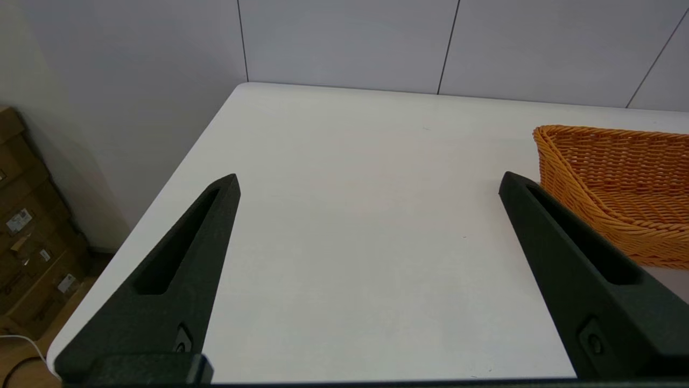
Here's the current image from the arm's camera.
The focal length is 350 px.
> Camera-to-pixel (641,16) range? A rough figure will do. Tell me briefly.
About 536 millimeters.
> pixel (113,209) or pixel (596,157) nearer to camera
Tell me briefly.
pixel (596,157)
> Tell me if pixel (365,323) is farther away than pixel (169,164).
no
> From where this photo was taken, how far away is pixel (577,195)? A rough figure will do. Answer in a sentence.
The camera is 319 millimeters from pixel (577,195).
